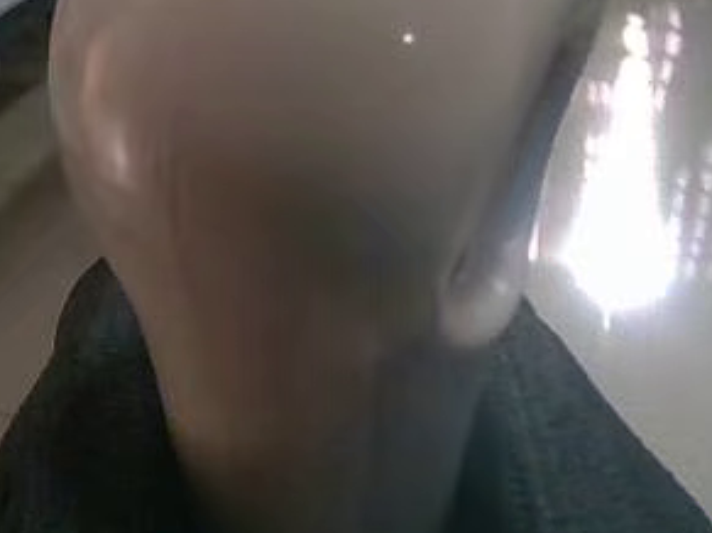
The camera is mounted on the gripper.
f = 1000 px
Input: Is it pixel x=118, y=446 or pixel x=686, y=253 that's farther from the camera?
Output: pixel x=686, y=253
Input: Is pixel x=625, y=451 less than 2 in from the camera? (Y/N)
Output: N
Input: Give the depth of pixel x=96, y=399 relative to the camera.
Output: 2.6 in
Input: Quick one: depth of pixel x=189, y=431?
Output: 2.4 in
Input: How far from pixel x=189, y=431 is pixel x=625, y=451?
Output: 1.2 in
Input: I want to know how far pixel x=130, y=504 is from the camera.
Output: 2.5 in
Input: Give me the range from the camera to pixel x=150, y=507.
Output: 2.5 in
